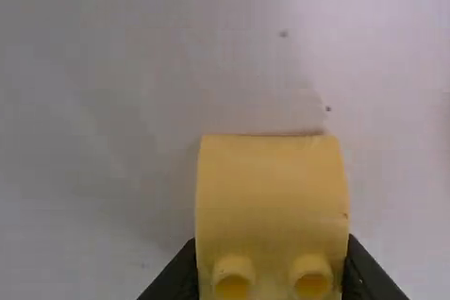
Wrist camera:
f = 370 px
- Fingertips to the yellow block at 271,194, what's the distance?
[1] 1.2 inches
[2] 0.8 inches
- [1]
